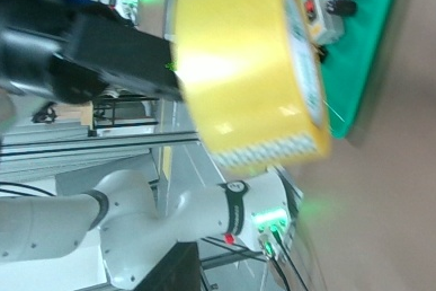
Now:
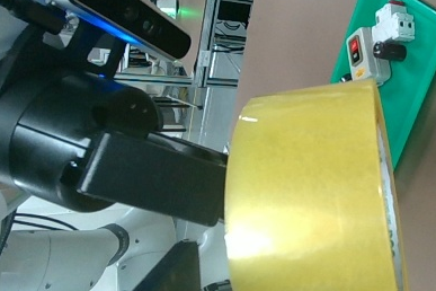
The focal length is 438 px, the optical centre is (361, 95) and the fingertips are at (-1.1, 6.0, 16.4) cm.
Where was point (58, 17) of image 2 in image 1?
out of view
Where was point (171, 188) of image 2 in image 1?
[136, 54]
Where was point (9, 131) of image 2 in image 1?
[4, 35]
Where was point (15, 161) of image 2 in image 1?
[9, 62]
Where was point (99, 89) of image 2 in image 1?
[70, 2]
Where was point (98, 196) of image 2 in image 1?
[83, 63]
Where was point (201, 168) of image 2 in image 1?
[155, 39]
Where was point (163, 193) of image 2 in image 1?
[131, 58]
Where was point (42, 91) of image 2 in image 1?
[21, 6]
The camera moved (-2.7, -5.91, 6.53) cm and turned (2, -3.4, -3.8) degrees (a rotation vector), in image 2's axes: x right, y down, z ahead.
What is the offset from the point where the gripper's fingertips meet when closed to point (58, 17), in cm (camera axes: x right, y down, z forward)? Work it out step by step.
In image 1: out of view, so can't triangulate
Estimated depth ≈ 22.7 cm
Right of the camera ≈ -15.9 cm
Down from the camera ≈ -4.1 cm
Offset = (right, down, depth) - fingertips = (-15.9, -4.1, 22.7) - (-1.1, 6.0, 16.4) = (-14.8, -10.1, 6.3) cm
Would the fingertips close on that exact spot? no
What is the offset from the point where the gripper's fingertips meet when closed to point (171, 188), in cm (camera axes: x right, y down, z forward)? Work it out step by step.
In image 1: (136, 54)
Lens distortion: small
Without the rotation = (136, 54) rotated by (-2, 3.4, 3.8) degrees = (171, 57)
Disparity in y = 57 - 188 = -131 px
Pixels from centre = 57 - 95 = -38 px
Depth = (focal length * move down - pixels from centre * move ahead) / disparity = (438 * (-5.91) - (-38) * 6.53) / (-131) = (-2588.58 - (-248.14)) / (-131) = -2340.44 / (-131) = 17.9 cm
Right of the camera = (x - centre x) * depth / focal length = (171 - 361) * 17.9 / 438 = -7.8 cm
Down from the camera = (y - centre y) * depth / focal length = (188 - 95) * 17.9 / 438 = 3.8 cm
Offset = (right, down, depth) - fingertips = (-7.8, 3.8, 17.9) - (-1.1, 6.0, 16.4) = (-6.7, -2.2, 1.5) cm
Would the fingertips close on that exact spot? no
